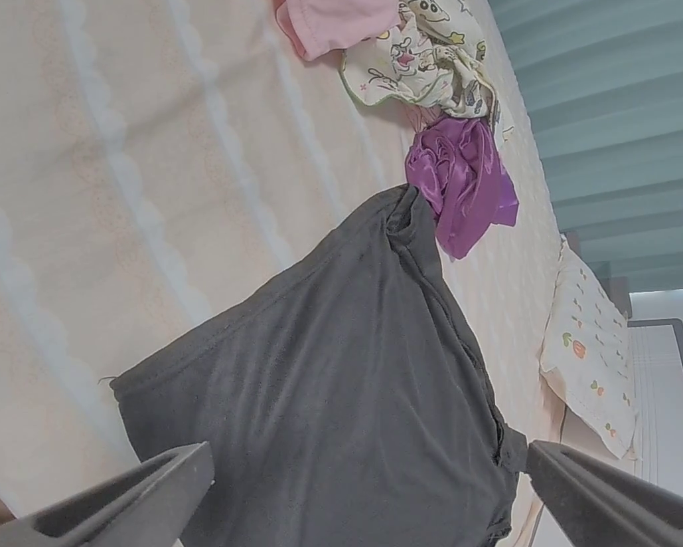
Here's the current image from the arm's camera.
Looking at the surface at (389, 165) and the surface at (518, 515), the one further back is the surface at (518, 515).
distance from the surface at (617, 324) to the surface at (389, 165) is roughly 45.9 inches
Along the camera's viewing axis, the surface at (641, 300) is 48.4 inches out.
